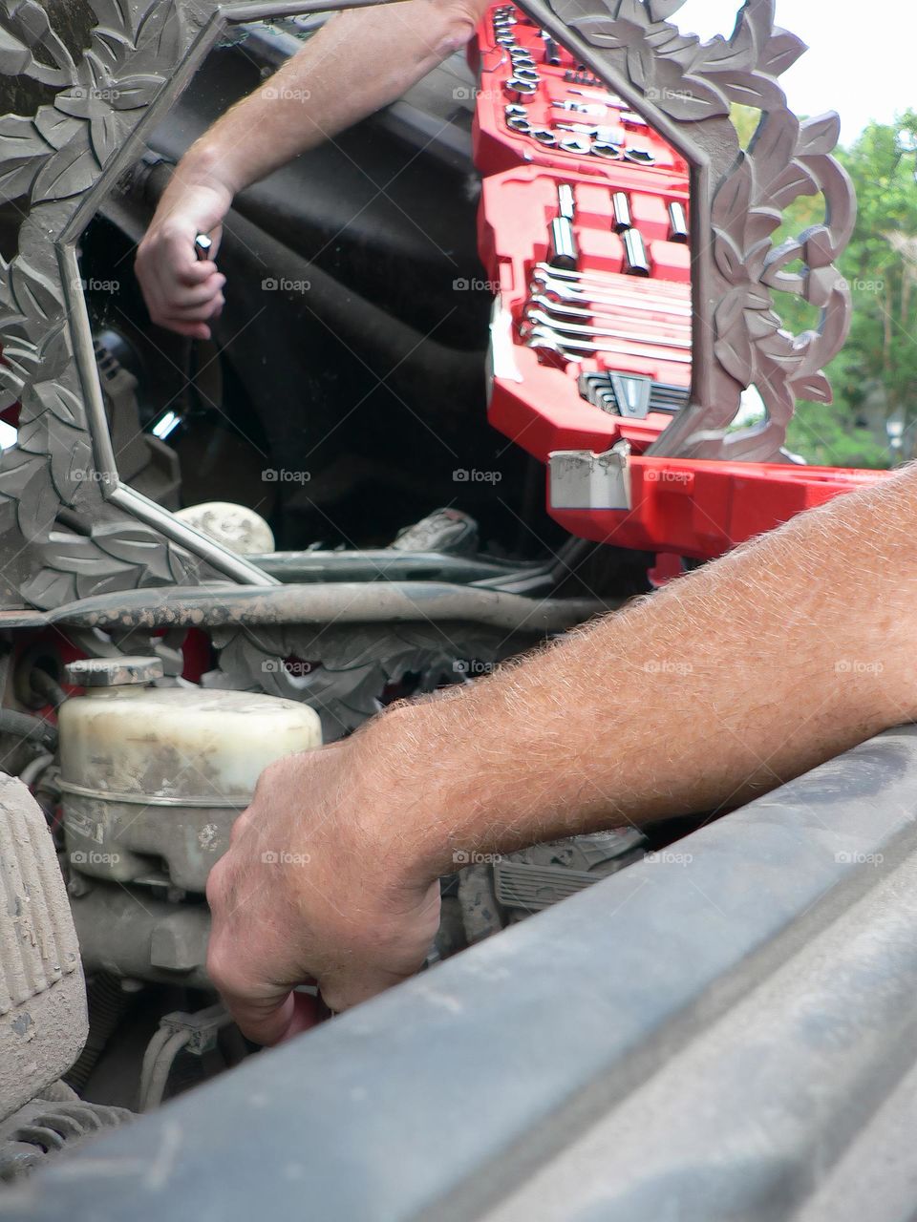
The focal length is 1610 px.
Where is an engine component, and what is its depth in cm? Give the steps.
Pixel: (162, 770)
Opposite edges: (65, 824), (295, 702)
Size in pixels = sqrt((295 - 65)^2 + (824 - 702)^2) = 260 px
True size ≈ 13.0 cm
Distance from the camera = focal length * true size / size in pixels = 1610 * 13.0 / 260 = 80.5 cm
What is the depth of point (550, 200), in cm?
105.6
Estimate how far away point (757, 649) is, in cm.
59.6
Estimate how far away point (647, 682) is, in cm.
60.0
